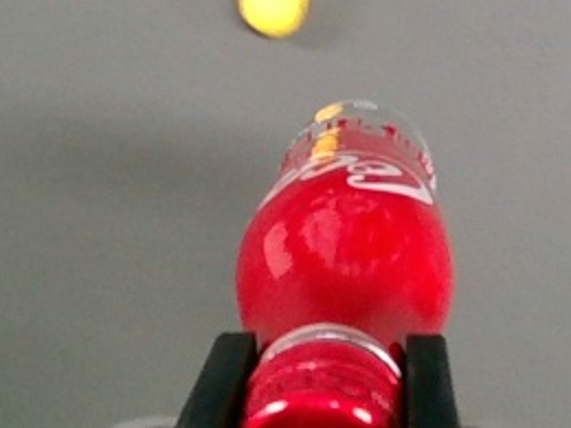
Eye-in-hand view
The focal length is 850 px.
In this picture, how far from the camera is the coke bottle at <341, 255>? Depth: 163 mm.
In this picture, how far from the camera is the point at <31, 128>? Depth: 686 mm.
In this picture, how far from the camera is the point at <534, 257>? Depth: 670 mm.
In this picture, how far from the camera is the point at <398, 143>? Depth: 226 mm.
